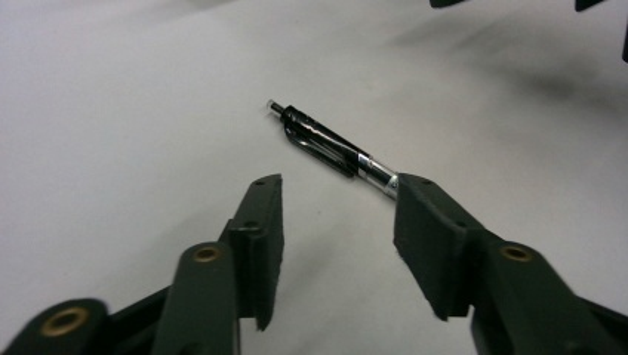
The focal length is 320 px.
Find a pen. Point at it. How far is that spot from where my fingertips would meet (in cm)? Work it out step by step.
Where the fingertips would meet: pixel (341, 199), depth ≈ 11.4 cm
Pen: pixel (310, 136), depth ≈ 16.4 cm
Forward = object depth - fingertip depth = 16.4 - 11.4 = 5.0 cm
Right of the fingertips ≈ -1.2 cm
Down from the fingertips ≈ -2.8 cm
Distance = √(forward² + right² + down²) = √(5.0² + (-1.2)² + (-2.8)²) = 5.9 cm
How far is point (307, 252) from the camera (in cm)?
13.9
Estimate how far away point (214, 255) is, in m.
0.068
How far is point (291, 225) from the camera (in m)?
0.145
